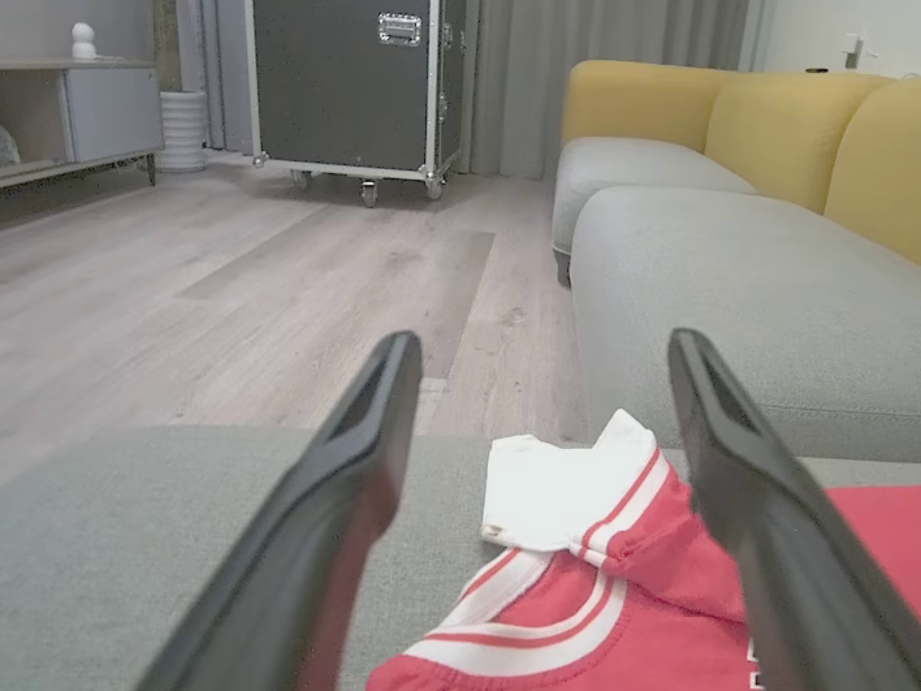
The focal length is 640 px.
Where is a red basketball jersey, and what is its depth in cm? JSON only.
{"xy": [588, 644], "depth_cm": 26.1}
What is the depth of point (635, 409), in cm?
67.2
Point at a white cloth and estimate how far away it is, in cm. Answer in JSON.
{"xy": [554, 484], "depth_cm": 37.2}
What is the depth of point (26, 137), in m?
2.094
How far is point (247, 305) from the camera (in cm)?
153.5
